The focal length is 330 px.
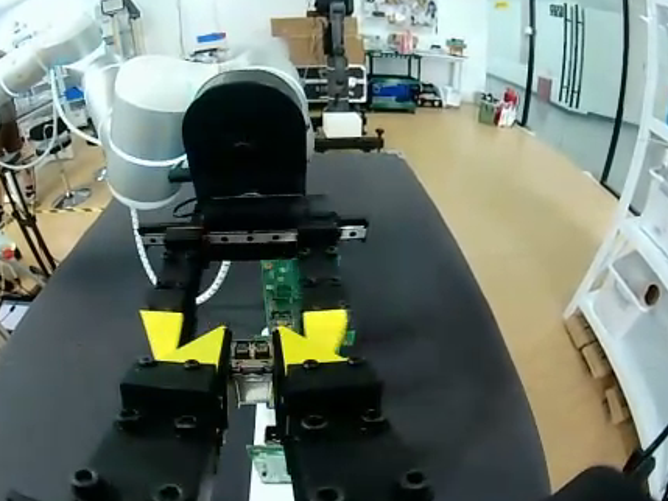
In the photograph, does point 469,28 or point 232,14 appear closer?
point 232,14

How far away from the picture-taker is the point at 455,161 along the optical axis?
8.451ft

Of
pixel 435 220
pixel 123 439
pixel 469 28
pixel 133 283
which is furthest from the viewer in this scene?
pixel 469 28

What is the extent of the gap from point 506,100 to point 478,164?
1.76m

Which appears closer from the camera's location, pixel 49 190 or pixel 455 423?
pixel 455 423

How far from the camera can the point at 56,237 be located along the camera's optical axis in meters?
1.67

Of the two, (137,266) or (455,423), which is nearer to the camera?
(455,423)

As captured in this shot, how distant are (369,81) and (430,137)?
45.89 inches

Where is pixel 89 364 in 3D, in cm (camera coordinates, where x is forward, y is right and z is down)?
(30.5, -28.8, 15.4)

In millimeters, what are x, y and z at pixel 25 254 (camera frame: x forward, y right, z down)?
(1483, -2024, 101)

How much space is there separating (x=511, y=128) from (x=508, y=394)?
401.4 centimetres

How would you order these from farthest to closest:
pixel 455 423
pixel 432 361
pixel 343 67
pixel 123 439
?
pixel 343 67, pixel 432 361, pixel 455 423, pixel 123 439

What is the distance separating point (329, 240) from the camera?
0.19 metres

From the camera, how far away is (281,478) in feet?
0.67

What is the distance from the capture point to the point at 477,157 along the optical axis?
266.3 cm

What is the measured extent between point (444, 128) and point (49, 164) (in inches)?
174.52

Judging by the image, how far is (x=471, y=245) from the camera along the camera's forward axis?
173.8cm

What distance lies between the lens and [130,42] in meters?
3.02

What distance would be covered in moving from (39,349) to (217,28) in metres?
4.22

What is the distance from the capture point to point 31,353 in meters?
0.29

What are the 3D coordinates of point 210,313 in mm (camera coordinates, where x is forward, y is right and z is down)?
(398, -155, 84)

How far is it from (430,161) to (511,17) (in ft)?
9.27

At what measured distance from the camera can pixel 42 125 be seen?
1551 mm
